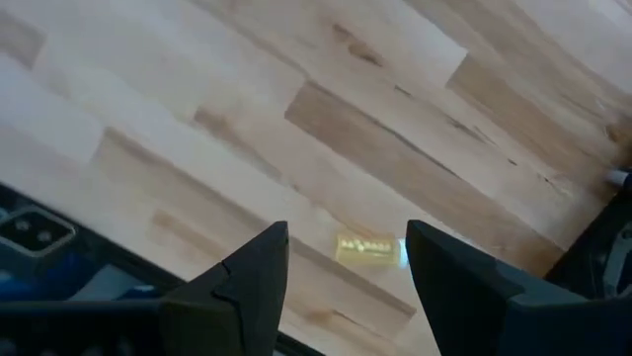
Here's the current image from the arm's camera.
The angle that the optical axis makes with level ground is 76°.
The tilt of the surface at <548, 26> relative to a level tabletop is 0°.
